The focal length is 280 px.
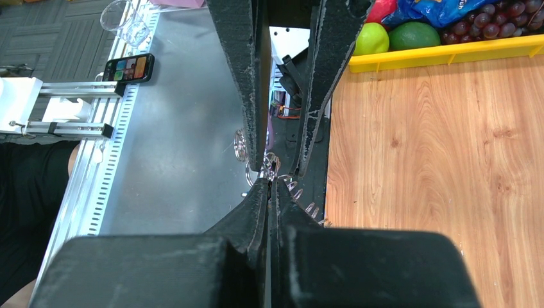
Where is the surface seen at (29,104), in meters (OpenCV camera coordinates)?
(-0.612, -0.122, 0.694)

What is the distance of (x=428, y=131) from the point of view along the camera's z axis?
0.48 m

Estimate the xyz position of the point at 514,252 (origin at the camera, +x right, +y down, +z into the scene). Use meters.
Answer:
(0.360, 0.147, 0.401)

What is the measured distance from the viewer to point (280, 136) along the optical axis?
1.791 ft

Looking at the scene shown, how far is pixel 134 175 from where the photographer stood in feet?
1.99

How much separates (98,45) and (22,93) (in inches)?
62.60

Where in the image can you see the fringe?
(308, 205)

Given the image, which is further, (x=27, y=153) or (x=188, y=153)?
(x=27, y=153)

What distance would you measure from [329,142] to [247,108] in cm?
42.5

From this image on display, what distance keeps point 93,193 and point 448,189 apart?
2.331 ft

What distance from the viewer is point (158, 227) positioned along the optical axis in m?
0.56

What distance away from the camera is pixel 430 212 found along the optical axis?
1.456ft

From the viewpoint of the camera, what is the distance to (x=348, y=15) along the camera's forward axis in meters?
0.09

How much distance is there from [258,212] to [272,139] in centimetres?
45.1

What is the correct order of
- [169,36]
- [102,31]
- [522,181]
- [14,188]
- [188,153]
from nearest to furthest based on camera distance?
[522,181]
[188,153]
[169,36]
[14,188]
[102,31]

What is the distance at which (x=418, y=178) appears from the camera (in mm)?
463

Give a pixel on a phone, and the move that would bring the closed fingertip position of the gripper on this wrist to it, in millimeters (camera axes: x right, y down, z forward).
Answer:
[128, 66], offset (-349, -235, 540)

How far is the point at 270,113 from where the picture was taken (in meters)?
0.56

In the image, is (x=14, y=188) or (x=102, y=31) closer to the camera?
(x=14, y=188)
